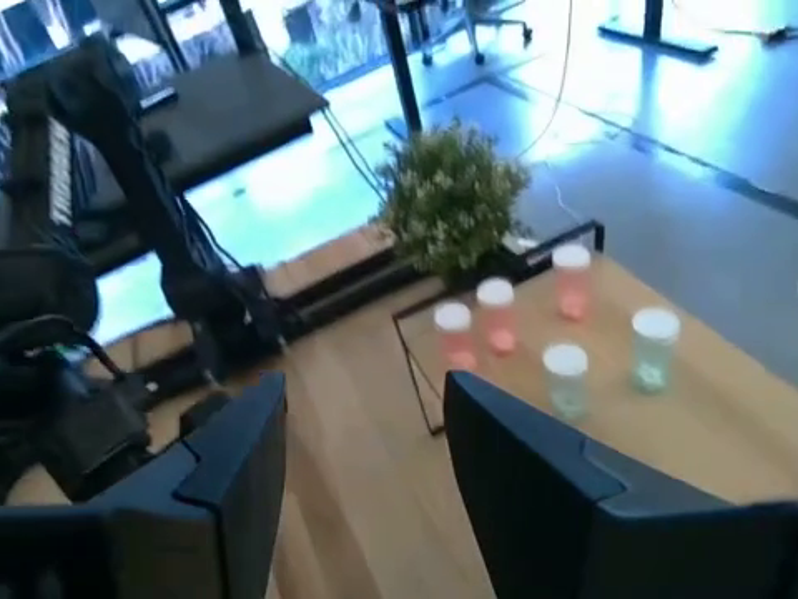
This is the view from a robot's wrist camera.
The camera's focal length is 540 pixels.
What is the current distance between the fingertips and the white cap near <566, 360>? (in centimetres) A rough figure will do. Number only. 27
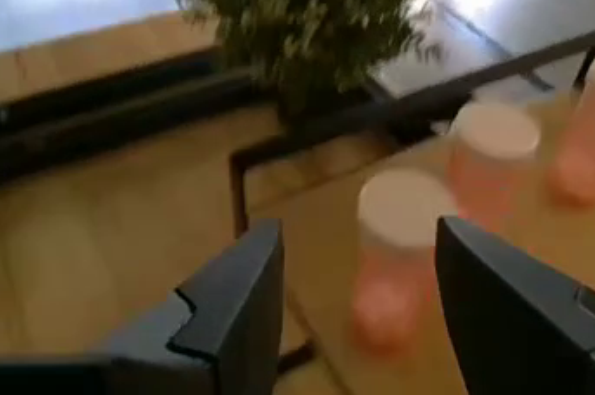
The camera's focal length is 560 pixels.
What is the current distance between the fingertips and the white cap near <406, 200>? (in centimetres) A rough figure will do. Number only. 5
